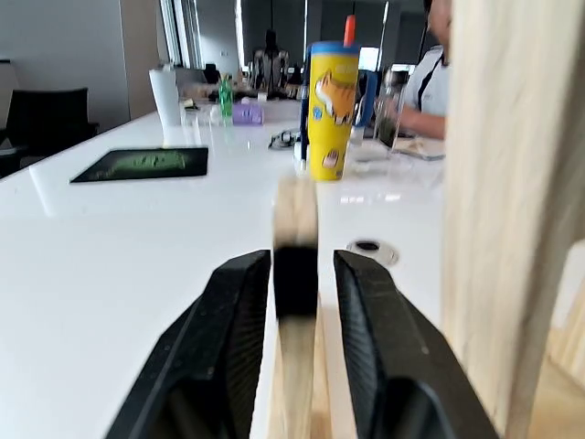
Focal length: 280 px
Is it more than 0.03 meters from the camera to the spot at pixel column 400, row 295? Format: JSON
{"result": true}

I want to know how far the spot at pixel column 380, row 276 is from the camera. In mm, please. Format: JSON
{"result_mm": 72}

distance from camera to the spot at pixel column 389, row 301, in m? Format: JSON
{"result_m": 0.064}

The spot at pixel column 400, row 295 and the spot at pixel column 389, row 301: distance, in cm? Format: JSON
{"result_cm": 0.4}

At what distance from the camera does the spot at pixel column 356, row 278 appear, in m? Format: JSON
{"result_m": 0.072}

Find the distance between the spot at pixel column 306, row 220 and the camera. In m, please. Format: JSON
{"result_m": 0.091}

